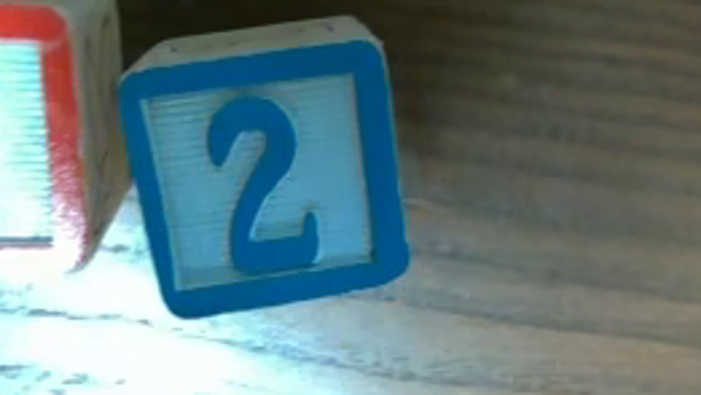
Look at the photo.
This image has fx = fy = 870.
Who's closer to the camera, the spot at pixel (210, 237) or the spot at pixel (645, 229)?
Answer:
The spot at pixel (210, 237).
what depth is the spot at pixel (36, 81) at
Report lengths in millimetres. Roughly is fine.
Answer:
96 millimetres.
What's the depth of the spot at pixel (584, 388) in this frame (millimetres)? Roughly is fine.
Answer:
147 millimetres.
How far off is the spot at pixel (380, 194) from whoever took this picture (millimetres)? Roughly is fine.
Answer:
103 millimetres.
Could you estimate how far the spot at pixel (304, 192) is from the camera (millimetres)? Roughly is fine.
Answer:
102 millimetres.
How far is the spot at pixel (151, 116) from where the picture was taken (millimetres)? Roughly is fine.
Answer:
98 millimetres.
